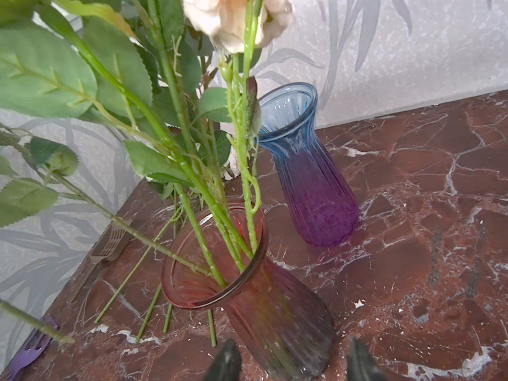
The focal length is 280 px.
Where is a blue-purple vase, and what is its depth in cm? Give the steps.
Pixel: (311, 180)
Edge pixels: (277, 87), (334, 245)
Size in pixels = sqrt((334 - 277)^2 + (245 - 87)^2) = 168 px
True size ≈ 23.2 cm
Depth = focal length * true size / size in pixels = 280 * 23.2 / 168 = 38.7 cm
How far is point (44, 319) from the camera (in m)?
0.621
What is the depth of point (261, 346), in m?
0.282
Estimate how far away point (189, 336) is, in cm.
44.9
